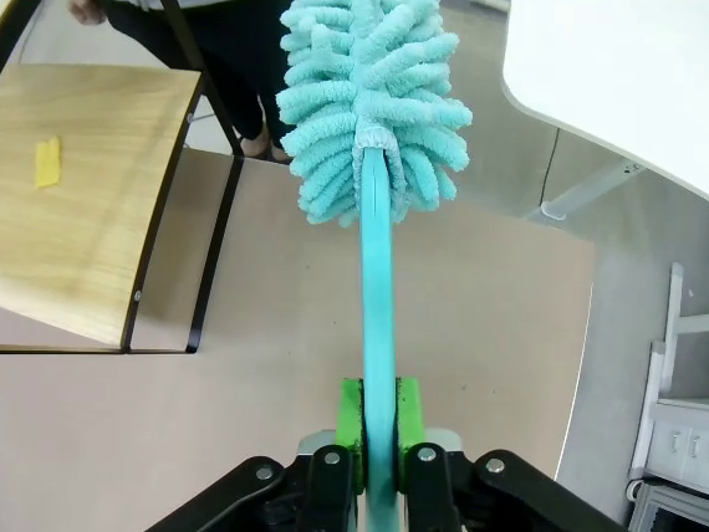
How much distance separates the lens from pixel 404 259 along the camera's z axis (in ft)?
1.44

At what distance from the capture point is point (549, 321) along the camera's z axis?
437 millimetres

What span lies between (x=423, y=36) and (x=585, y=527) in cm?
14.9

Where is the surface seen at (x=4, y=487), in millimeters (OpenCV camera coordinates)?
(-418, 263, 368)

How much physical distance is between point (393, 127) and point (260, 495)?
112mm

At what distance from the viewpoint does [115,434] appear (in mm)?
393

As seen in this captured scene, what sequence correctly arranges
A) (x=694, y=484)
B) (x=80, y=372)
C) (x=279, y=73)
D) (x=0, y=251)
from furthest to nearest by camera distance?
1. (x=694, y=484)
2. (x=279, y=73)
3. (x=80, y=372)
4. (x=0, y=251)

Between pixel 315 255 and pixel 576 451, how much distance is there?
1274mm

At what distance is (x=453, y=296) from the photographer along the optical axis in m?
0.44

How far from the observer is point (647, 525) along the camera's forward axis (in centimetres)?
110.1

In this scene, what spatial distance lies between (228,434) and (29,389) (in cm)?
24.0

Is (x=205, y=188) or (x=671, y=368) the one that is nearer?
(x=205, y=188)

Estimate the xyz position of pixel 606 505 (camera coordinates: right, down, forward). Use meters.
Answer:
(0.874, 0.825, 1.224)

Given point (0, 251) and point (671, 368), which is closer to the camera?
point (0, 251)

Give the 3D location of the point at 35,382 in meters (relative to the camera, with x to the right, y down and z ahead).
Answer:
(-0.351, 0.126, 0.394)

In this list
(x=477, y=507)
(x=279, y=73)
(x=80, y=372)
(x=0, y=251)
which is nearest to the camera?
(x=477, y=507)

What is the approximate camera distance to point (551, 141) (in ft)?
4.68

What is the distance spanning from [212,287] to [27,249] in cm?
19.1

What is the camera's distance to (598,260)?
136.3 cm

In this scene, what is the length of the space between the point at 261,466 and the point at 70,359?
0.41 m

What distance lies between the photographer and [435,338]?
1.403 ft

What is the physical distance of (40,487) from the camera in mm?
374

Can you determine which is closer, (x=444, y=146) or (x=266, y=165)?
(x=444, y=146)
